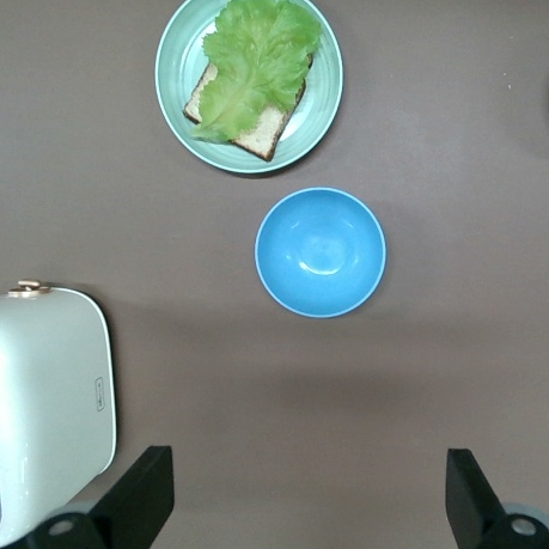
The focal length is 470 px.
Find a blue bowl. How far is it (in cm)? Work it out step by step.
Location: (318, 252)
Endpoints: (255, 252), (385, 252)
Size in pixels = 385 - 255 = 130 px
Real size: about 13.6 cm
Distance from the camera = focal length * real size / size in pixels = 470 * 13.6 / 130 = 49.2 cm
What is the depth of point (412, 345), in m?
0.539
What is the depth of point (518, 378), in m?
0.539
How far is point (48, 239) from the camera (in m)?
0.541
